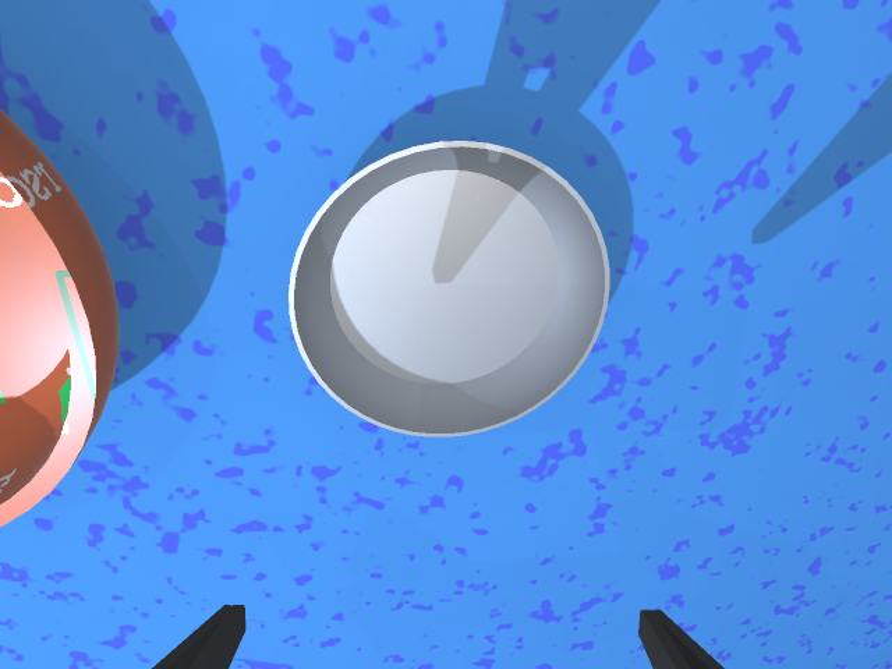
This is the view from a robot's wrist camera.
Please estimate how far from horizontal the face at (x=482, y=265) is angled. about 0°
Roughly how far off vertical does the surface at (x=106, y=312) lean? about 7°
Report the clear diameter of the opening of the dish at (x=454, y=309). about 6.8 centimetres
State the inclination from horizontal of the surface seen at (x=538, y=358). about 53°
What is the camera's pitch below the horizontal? about 61°
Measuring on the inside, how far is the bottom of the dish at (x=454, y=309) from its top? about 1.2 centimetres
